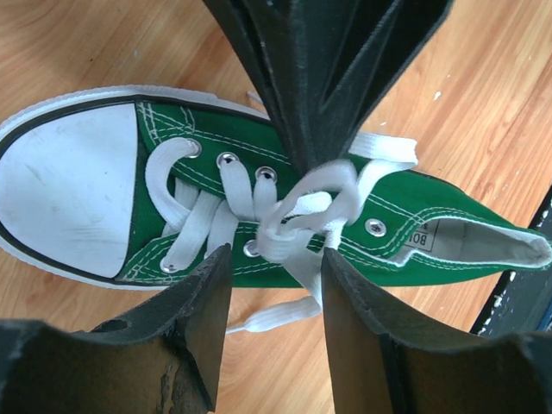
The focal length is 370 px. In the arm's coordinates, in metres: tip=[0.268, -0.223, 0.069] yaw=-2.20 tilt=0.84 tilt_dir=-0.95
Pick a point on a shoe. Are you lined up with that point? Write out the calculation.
Shoe: pixel (114, 172)
Going straight down, the gripper lands at: (276, 254)
Error right in the picture ≈ -0.060 m
Error up in the picture ≈ 0.032 m
Picture right, in the arm's axes = (cos(yaw), sin(yaw)) = (cos(-2.20), sin(-2.20)) = (-0.589, -0.808)
Picture up, in the arm's axes = (-sin(yaw), cos(yaw)) = (0.808, -0.589)
Move = error right × picture right + error up × picture up = -0.060 × (-0.589, -0.808) + 0.032 × (0.808, -0.589) = (0.061, 0.030) m
Goal = tip + move = (0.268, -0.223) + (0.061, 0.030) = (0.329, -0.193) m
Length of the move = √(0.061² + 0.030²) = 0.068 m
Lined up (within 0.02 m)? 0.068 ≥ 0.02, so no
